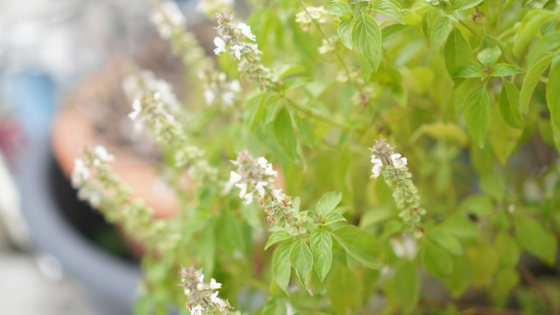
Prompt: closer one? the green leaf at pixel (477, 114) / the terracotta pot
Response: the green leaf

Prompt: Quick check: width of the green leaf at pixel (477, 114)? In inches, please.
Response: 0.6 in

Prompt: How long is the green leaf at pixel (477, 114)? In inches, please.
Response: 1.2 in

Prompt: Tell me the distance between the camera and the green stem at pixel (316, 115). In inches, please.
Response: 19.0 in

Prompt: how far the green stem at pixel (316, 115) from the terracotta pot at pixel (123, 165)
In inches, please.
Response: 18.2 in

